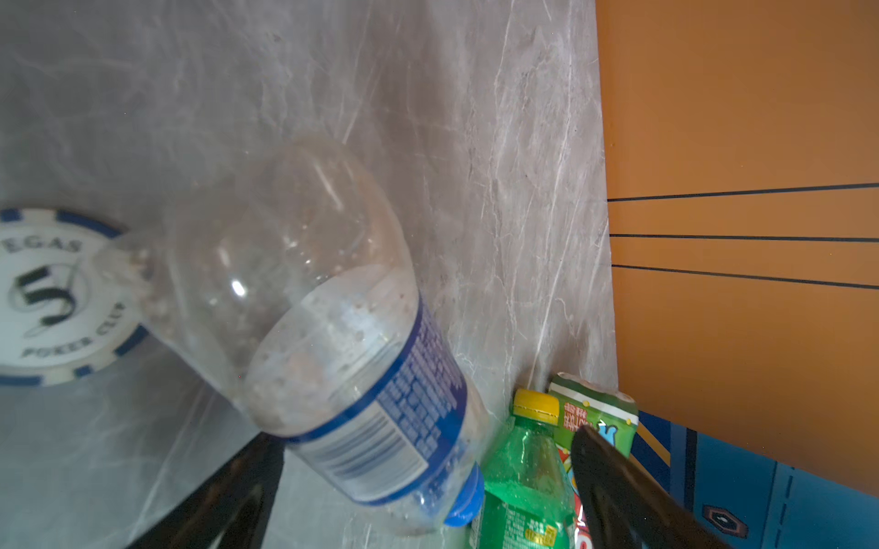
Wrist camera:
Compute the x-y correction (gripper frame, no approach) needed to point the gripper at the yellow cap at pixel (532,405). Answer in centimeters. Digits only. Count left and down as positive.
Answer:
-7.2, 8.2
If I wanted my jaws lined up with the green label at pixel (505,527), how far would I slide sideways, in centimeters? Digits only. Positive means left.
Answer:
-4.5
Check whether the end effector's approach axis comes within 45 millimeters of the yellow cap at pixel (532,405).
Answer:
no
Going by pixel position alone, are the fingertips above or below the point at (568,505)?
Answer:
above
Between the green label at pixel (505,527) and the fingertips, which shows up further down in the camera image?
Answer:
the green label at pixel (505,527)
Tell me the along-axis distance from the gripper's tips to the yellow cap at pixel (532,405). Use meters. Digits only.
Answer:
0.086
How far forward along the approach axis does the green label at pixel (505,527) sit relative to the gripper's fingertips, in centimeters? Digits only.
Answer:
3.4
